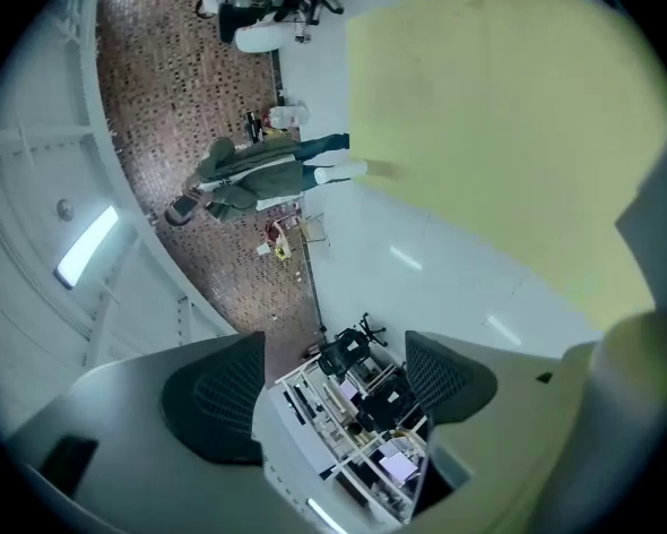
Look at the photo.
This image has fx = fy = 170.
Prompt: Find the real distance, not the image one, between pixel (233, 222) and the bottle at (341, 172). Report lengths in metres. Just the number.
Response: 2.56

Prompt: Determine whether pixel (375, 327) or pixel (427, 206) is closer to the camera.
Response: pixel (427, 206)

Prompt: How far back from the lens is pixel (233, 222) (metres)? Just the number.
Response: 2.44

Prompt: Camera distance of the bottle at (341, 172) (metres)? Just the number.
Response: 0.50

